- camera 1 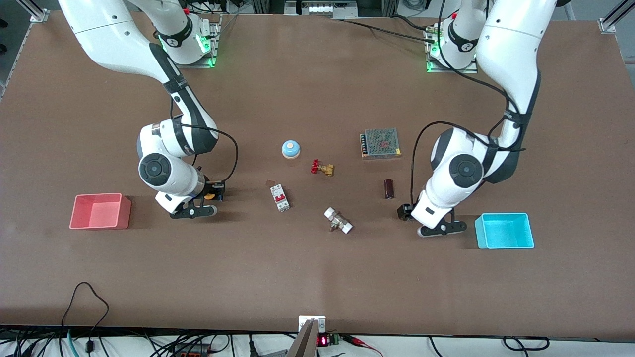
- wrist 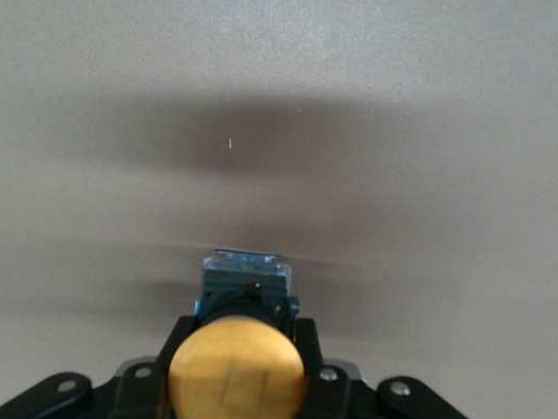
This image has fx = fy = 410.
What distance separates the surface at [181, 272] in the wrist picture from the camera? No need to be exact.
Approximately 19 cm.
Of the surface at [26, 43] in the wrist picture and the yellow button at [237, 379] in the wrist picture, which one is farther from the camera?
The surface at [26, 43] in the wrist picture.
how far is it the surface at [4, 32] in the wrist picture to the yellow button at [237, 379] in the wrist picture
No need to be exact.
Approximately 16 cm.
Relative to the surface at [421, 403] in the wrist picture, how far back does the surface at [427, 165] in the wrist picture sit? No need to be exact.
Approximately 7 cm.
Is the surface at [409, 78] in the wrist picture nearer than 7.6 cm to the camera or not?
No.
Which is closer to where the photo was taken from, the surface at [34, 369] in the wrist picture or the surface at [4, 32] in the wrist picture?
The surface at [4, 32] in the wrist picture.
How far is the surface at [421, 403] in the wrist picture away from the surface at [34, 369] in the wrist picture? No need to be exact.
Approximately 20 cm.
